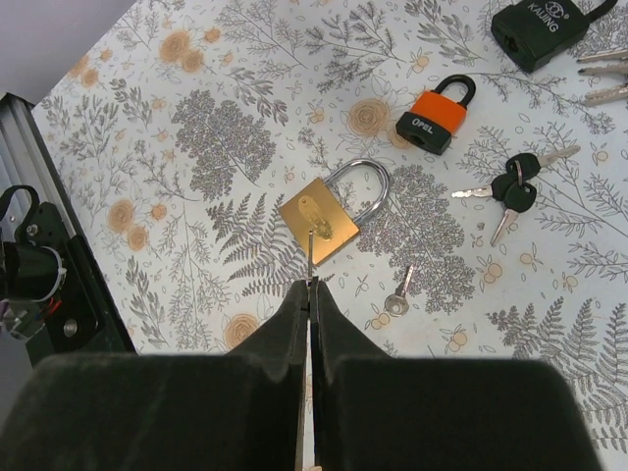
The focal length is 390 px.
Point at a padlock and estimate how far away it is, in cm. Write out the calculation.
Position in the image: (430, 123)
Endpoints: (415, 144), (462, 75)
Size in the image = √((462 − 415)² + (144 − 75)²) = 83 px
Real size ≈ 7.2 cm
Distance from the camera = focal length × real size ÷ size in the image = 390 × 7.2 ÷ 83 = 33.8 cm
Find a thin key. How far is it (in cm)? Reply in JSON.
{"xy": [531, 162], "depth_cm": 30.2}
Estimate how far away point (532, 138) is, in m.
0.311
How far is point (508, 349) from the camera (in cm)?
28.7
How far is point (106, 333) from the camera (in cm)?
42.3
